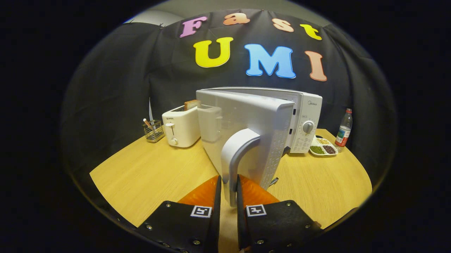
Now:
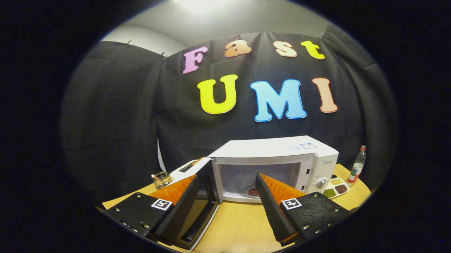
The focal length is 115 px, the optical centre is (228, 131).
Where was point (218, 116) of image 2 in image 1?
[211, 70]
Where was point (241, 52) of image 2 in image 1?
[240, 22]
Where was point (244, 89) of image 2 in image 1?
[238, 49]
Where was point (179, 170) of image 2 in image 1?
[172, 111]
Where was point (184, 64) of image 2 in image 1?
[182, 30]
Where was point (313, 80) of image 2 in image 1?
[305, 51]
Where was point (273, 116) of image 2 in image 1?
[263, 72]
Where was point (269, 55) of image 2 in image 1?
[266, 27]
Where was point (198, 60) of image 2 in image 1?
[197, 26]
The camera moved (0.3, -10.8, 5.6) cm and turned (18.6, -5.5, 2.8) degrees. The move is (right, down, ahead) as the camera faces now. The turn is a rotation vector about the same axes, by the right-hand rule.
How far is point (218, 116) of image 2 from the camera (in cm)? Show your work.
Same point in image 1: (211, 70)
Lens distortion: too large to triangulate
Depth by eye ≈ 77.6 cm
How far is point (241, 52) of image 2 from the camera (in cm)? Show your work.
Same point in image 1: (240, 22)
Lens distortion: too large to triangulate
Depth by eye ≈ 69.7 cm
